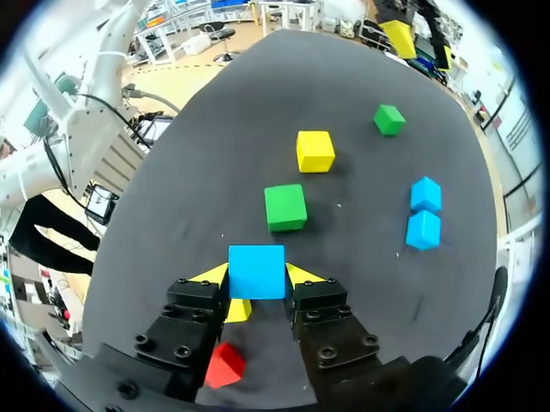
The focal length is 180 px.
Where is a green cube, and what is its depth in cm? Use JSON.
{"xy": [285, 202], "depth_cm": 13.6}
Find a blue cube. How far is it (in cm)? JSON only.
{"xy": [256, 266], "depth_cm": 9.1}
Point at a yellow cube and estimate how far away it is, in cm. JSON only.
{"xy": [315, 154], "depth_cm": 15.1}
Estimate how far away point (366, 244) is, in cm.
14.7
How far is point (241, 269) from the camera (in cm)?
9.0
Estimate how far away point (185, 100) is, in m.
1.45
